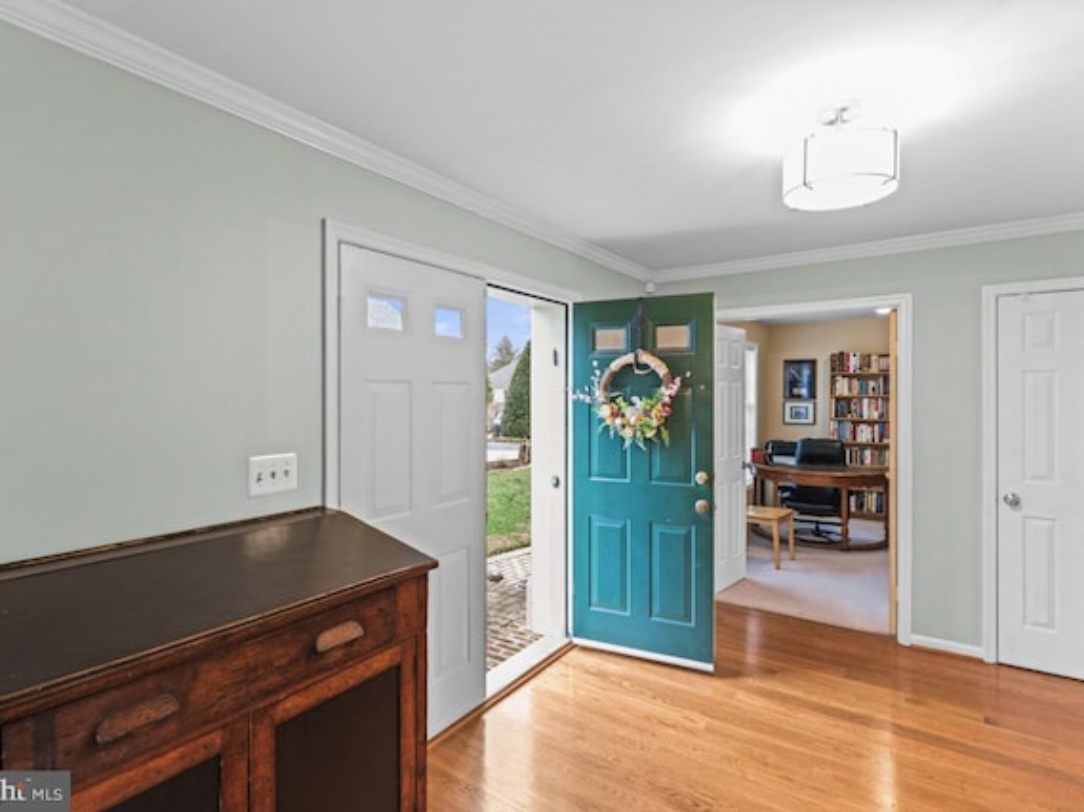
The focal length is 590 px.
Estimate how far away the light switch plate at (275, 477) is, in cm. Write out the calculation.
Opposite edges: (247, 474), (298, 474)
Physical size ~ 16.3 cm
Size in the image = 298 - 247 = 51 px
Depth = focal length * physical size / size in the image = 590 * 16.3 / 51 = 188.6 cm
